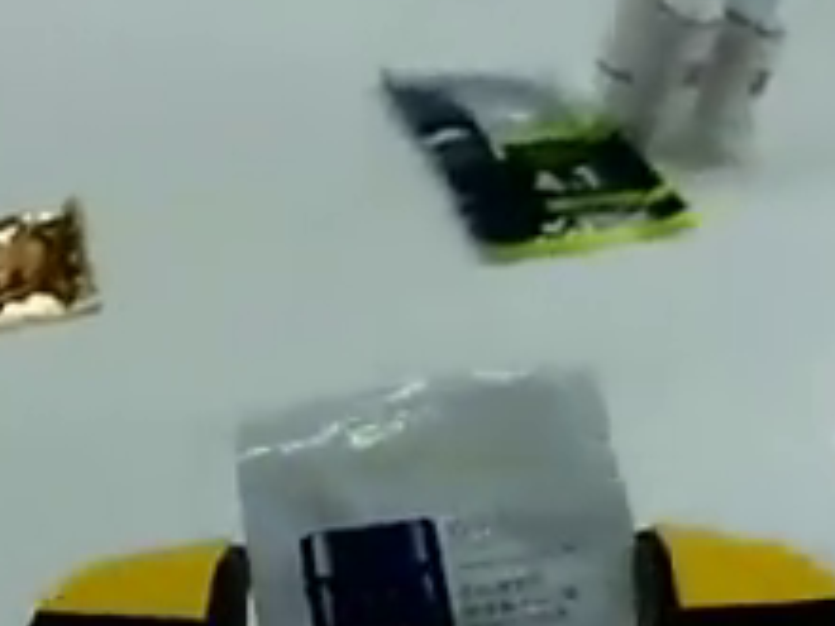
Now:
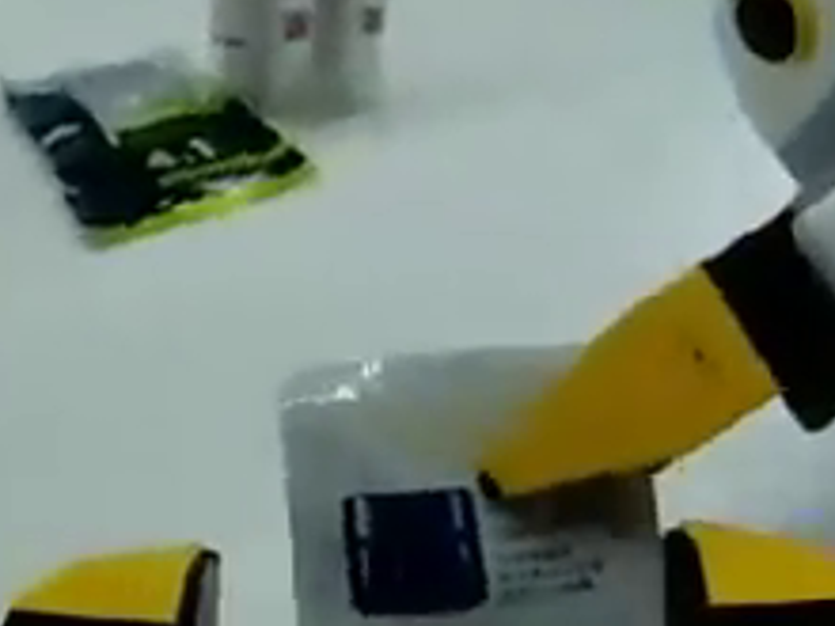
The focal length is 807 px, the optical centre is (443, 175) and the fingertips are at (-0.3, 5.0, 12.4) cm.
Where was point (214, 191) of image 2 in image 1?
[602, 224]
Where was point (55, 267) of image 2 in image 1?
[441, 274]
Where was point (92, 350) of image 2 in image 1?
[485, 367]
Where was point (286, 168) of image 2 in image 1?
[668, 212]
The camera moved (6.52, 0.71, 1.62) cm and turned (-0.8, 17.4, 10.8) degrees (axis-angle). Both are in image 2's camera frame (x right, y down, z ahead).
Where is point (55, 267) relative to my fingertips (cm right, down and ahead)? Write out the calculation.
Same point in image 1: (441, 274)
Lens distortion: too large to triangulate
Depth by eye ≈ 29.0 cm
Right of the camera ≈ -15.3 cm
Down from the camera ≈ 3.6 cm
Offset = (right, down, depth) − fingertips = (-15.3, 3.6, 29.0) − (-0.3, 5.0, 12.4) = (-15.0, -1.4, 16.6) cm
Between the fingers? no
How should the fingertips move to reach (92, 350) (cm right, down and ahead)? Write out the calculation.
Same point in image 1: (485, 367)
Lens distortion: too large to triangulate
Depth by eye ≈ 25.9 cm
Right of the camera ≈ -12.3 cm
Down from the camera ≈ 6.2 cm
Offset = (right, down, depth) − fingertips = (-12.3, 6.2, 25.9) − (-0.3, 5.0, 12.4) = (-12.0, 1.2, 13.5) cm
Between the fingers? no
